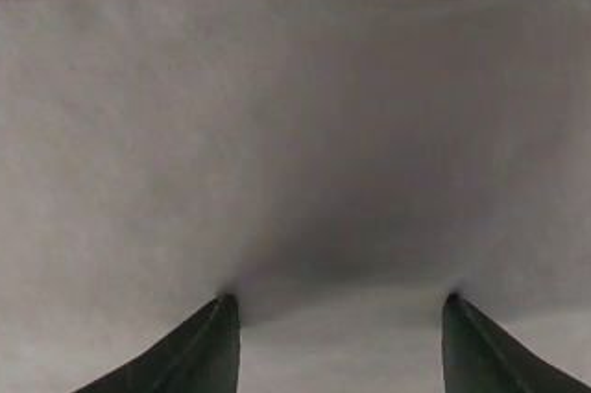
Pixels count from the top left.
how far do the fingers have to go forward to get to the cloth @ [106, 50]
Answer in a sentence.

The gripper's remaining advance to be level with the cloth @ [106, 50] is 1.5 centimetres.

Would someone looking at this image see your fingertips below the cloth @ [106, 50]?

Yes.

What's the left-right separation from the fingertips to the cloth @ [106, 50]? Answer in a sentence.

The arm's lateral step to align the jaws with the cloth @ [106, 50] is 3.7 centimetres to the left.

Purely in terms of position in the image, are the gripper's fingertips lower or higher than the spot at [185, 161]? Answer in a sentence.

The gripper's fingertips are lower in the image.

